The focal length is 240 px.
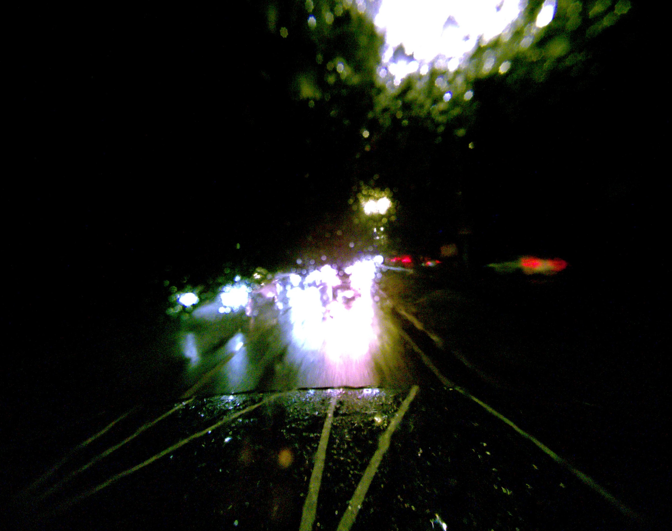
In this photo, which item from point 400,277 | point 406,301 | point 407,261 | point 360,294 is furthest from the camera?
point 407,261

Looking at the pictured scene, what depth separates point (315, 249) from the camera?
2706 inches

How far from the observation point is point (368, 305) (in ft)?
30.4

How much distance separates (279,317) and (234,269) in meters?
23.3

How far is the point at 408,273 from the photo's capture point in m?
16.4

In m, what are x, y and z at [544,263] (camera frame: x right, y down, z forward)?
(11.73, -0.24, 13.34)

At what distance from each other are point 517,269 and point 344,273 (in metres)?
11.7

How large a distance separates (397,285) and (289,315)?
7.54 m

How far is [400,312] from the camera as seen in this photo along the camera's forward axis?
24.5 ft

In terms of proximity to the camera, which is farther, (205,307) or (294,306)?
(294,306)

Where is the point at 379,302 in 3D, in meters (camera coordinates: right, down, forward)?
(1.78, 1.44, 9.98)

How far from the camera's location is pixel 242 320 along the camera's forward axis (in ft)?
23.7

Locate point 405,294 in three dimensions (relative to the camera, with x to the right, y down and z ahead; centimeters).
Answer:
(299, 119, 1044)

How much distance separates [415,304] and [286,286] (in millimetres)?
13744

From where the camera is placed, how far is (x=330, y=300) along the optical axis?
38.4 feet

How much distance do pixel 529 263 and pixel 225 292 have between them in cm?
1674

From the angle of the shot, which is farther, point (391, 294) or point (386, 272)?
point (386, 272)

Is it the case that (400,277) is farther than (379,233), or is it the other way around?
(379,233)

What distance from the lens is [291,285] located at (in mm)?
20135

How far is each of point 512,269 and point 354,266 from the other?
36.2ft

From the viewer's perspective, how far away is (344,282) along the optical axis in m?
11.9

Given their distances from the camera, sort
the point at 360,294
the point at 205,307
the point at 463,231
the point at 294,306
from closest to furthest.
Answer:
the point at 205,307
the point at 463,231
the point at 294,306
the point at 360,294

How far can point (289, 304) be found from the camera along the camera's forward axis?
10.4 metres
